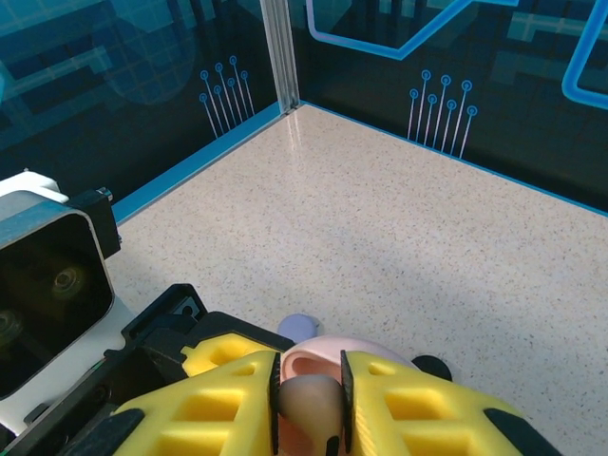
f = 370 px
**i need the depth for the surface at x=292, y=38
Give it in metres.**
0.802

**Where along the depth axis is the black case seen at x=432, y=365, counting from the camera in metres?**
0.411

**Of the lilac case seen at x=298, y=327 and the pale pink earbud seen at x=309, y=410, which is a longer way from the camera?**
lilac case

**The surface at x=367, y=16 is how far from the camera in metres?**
0.652

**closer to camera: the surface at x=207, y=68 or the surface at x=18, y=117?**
surface at x=18, y=117

